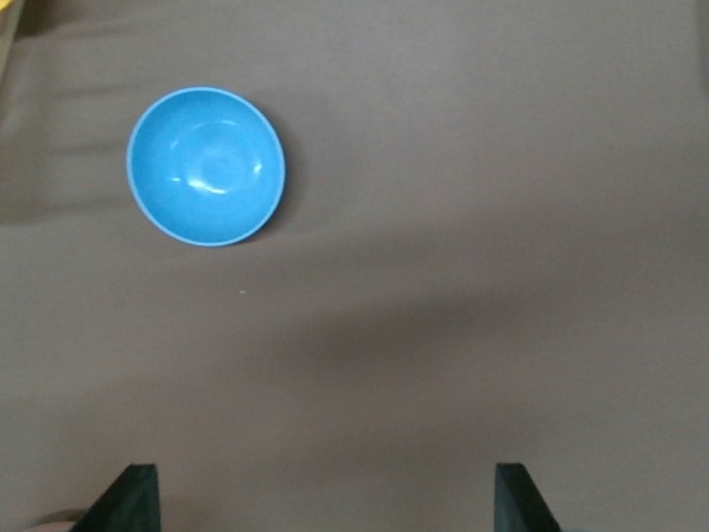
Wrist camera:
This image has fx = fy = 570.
Query: Tell me the distance from the viewpoint to the blue bowl seen at (206,166).
Options: 144.8 cm | 87.0 cm | 31.4 cm | 52.3 cm
Result: 52.3 cm
Query: Checking: how far is pixel (380,210) from my camera right now?
Options: 53.8 cm | 114.0 cm | 78.3 cm
Result: 53.8 cm
Query: Could you tell me how far apart pixel (278,219) and the blue bowl seen at (206,166) really are?
Options: 12.6 cm | 8.1 cm | 19.4 cm | 5.3 cm
Result: 8.1 cm
Query: I'd like to know the distance between pixel (314,365) and pixel (412,429).
Options: 6.9 cm | 12.2 cm
Result: 12.2 cm
Query: What's the depth to pixel (353,429)?
Options: 127.1 cm | 86.6 cm | 186.7 cm | 59.0 cm
Result: 59.0 cm
